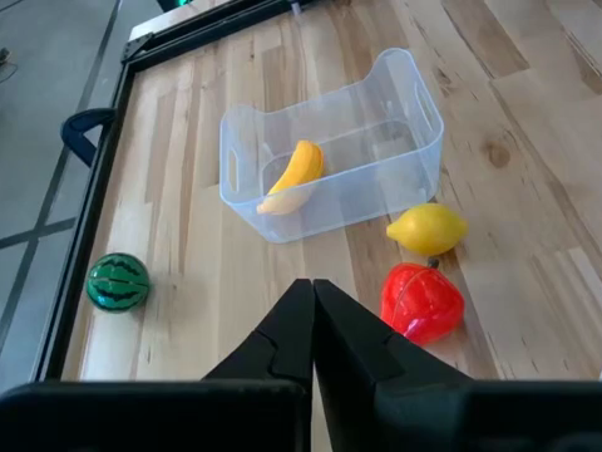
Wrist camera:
<question>Work out how far the spot at pixel [439, 237] is from the camera's viewpoint. Round it.</question>
<answer>33cm</answer>
<question>Is the spot at pixel [548, 230] nearer to the point the photo was taken from than the spot at pixel [77, 191]?</question>
<answer>yes</answer>
<question>Which is farther from the spot the photo was taken from, the spot at pixel [269, 245] or the spot at pixel [442, 39]?</question>
<answer>the spot at pixel [442, 39]</answer>
<question>Can you tell how far the spot at pixel [114, 360] is from the camera? Round it.</question>
<answer>40cm</answer>
<question>Estimate depth: the spot at pixel [314, 219]. Round it.</question>
<answer>39cm</answer>
